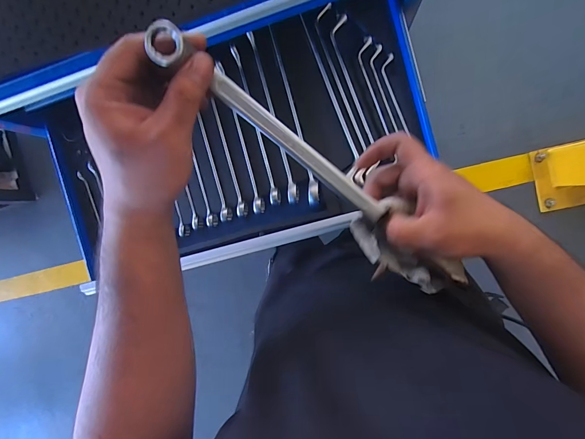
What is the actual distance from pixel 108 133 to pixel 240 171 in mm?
324

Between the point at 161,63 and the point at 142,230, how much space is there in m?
0.115

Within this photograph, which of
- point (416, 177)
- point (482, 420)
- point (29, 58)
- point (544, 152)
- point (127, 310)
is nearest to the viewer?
point (482, 420)

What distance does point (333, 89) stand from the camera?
507 millimetres

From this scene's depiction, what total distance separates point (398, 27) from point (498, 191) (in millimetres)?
979

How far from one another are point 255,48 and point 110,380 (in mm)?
480

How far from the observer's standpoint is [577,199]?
3.911 ft

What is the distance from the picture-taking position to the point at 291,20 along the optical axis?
50.6 cm

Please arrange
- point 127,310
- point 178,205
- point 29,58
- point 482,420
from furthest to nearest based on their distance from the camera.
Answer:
point 178,205 > point 29,58 > point 127,310 > point 482,420

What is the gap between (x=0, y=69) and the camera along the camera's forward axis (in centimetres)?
38.4

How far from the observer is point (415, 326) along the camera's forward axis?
0.860ft

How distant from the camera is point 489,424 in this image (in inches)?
6.90

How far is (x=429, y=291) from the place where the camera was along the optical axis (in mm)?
326

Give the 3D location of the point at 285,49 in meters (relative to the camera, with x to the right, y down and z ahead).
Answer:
(-0.011, -0.264, 0.509)

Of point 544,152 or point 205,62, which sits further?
point 544,152

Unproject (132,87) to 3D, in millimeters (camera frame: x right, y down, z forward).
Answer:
(-108, -89, 222)

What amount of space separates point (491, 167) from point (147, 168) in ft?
4.320

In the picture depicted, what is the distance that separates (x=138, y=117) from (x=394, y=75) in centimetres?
40.8

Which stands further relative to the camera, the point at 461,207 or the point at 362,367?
the point at 461,207

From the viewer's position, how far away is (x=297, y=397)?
219 mm

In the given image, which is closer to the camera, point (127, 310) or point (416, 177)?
point (127, 310)

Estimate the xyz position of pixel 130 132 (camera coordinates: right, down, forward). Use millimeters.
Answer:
(-106, -57, 214)

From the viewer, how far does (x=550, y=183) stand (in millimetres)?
1199
